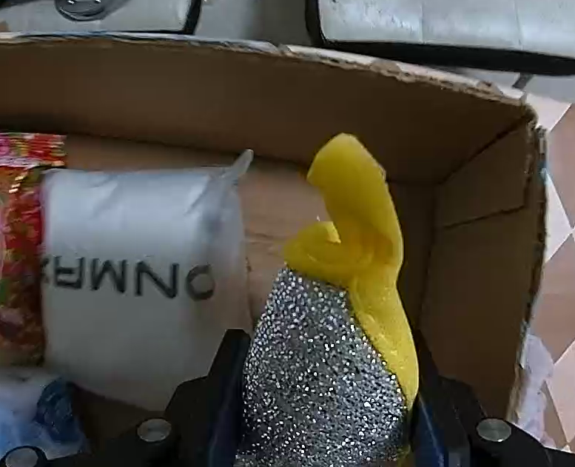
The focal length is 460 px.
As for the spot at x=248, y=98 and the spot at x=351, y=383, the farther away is the spot at x=248, y=98.
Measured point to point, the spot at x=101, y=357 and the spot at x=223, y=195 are 8.5 centimeters apart.
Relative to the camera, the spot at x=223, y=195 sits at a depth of 17.2 centimeters.
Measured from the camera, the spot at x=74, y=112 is 18.2 centimeters away.
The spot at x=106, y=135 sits 21.1 centimeters from the camera.
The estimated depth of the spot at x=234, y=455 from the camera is 8.7 centimeters.
